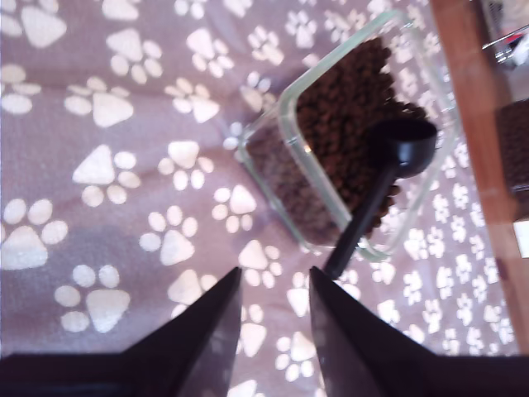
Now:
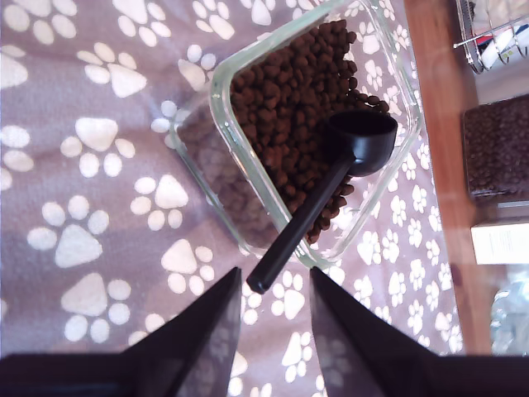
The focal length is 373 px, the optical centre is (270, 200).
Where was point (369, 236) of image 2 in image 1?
[414, 233]
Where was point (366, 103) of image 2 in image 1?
[404, 111]
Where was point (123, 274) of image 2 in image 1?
[211, 270]
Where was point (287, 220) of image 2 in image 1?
[348, 218]
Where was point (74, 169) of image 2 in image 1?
[170, 184]
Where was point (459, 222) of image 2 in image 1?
[502, 217]
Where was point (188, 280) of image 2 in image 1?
[261, 275]
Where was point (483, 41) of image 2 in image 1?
[513, 40]
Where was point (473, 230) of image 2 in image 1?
[515, 224]
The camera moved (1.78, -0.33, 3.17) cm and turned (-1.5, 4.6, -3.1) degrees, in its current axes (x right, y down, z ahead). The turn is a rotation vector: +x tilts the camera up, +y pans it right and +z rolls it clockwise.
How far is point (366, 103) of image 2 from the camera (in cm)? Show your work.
Match in image 1: (404, 111)
Lens distortion: small
Corrected for the turn = (404, 111) rotated by (1.5, -4.6, 3.1) degrees = (377, 109)
Parallax in x = 377 - 366 = 11 px
Pixels from centre = 377 - 270 = 107 px
Depth = (focal length · move right - pixels from centre · move ahead) / parallax = (373 · 1.78 - 107 · 3.17) / 11 = (663.94 - 339.19) / 11 = 324.75 / 11 = 29.5 cm
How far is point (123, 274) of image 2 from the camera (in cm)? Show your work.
Match in image 1: (211, 270)
Lens distortion: small
Corrected for the turn = (211, 270) rotated by (1.5, -4.6, 3.1) degrees = (177, 257)
Parallax in x = 177 - 123 = 54 px
Pixels from centre = 177 - 270 = -93 px
Depth = (focal length · move right - pixels from centre · move ahead) / parallax = (373 · 1.78 - (-93) · 3.17) / 54 = (663.94 - (-294.81)) / 54 = 958.75 / 54 = 17.8 cm
